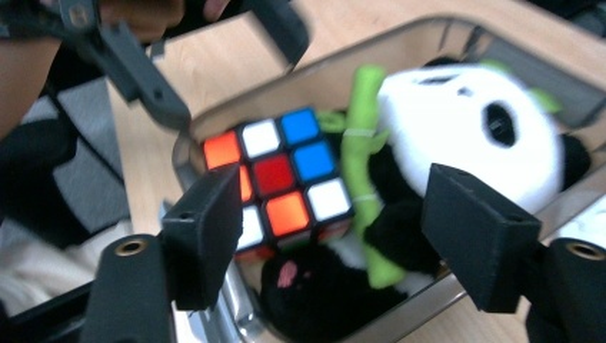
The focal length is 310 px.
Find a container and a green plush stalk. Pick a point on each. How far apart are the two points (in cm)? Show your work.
Container: at (430, 39), depth ~ 24.4 cm
Green plush stalk: at (362, 143), depth ~ 17.3 cm
Offset across the image ~ 11.2 cm
Depth offset = 24.4 - 17.3 = 7.1 cm
Distance = sqrt(offset across the image**2 + depth offset**2) = sqrt(11.2**2 + 7.1**2) = 13.3 cm
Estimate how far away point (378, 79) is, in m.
0.171
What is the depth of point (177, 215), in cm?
6.5
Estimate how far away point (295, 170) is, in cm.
14.0
